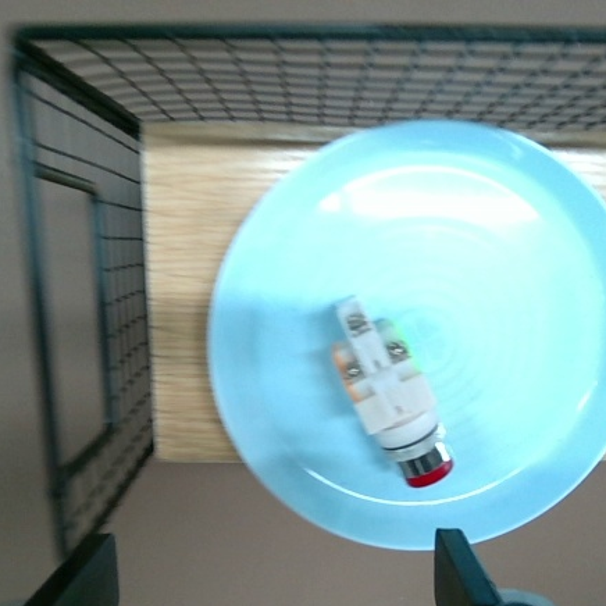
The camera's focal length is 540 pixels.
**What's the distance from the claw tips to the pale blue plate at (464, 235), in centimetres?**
About 14.8 cm.

